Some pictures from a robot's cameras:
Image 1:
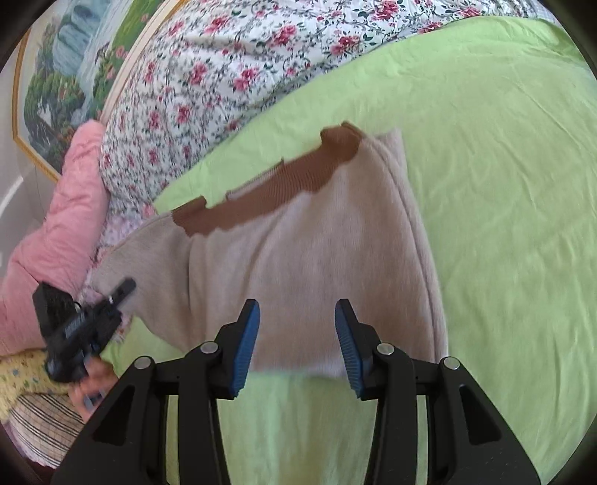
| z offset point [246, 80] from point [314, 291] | 0.143 m |
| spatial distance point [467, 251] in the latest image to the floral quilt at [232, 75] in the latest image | 0.433 m |
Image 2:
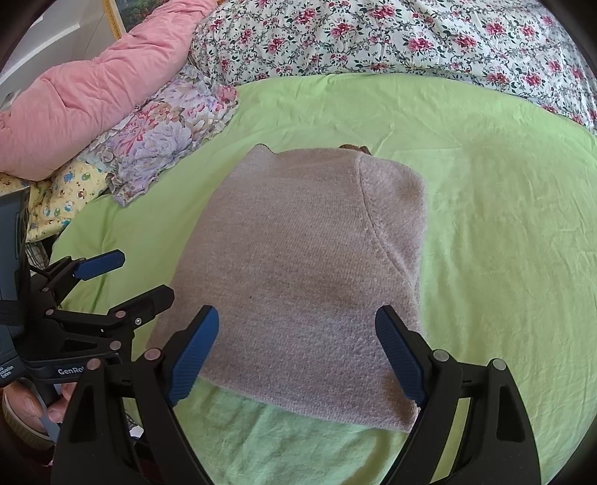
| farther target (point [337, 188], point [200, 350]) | point [337, 188] |
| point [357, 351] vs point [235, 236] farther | point [235, 236] |
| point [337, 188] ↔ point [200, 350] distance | 0.170 m |
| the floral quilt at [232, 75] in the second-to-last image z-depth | 0.319 m |
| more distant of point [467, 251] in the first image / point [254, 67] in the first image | point [254, 67] in the first image |
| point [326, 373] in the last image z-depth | 0.123 m |
